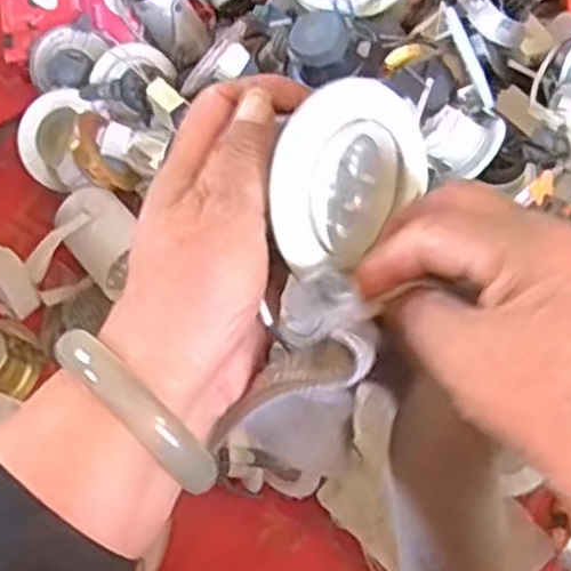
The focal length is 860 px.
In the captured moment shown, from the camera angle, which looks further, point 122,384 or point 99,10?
point 99,10

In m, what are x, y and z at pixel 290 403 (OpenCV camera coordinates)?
(0.002, 0.048, 0.357)

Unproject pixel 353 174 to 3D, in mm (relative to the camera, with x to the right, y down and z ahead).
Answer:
(27, -44, 337)

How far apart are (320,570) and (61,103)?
1.766ft

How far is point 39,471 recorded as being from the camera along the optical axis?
0.944 ft

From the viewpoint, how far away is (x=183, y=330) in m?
0.30

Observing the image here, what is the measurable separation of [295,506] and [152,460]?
522 mm

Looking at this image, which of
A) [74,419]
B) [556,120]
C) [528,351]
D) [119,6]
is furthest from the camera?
[119,6]

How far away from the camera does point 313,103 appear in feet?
1.02

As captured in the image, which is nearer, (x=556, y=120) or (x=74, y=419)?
(x=74, y=419)

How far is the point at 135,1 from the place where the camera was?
93.4cm

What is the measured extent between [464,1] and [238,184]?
615 millimetres

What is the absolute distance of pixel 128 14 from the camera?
3.122 ft

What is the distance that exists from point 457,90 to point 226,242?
1.826 feet

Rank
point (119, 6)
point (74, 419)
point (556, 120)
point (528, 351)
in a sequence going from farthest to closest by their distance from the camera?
1. point (119, 6)
2. point (556, 120)
3. point (74, 419)
4. point (528, 351)

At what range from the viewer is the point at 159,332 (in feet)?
0.97

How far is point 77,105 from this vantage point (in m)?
0.92

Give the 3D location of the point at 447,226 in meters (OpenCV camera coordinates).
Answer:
(0.055, -0.020, 0.290)

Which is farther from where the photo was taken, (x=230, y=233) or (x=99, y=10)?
(x=99, y=10)

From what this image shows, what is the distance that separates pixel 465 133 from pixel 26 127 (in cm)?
45.3

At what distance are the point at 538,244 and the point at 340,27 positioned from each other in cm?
58.0

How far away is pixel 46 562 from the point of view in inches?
10.89

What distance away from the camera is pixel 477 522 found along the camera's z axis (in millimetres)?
386
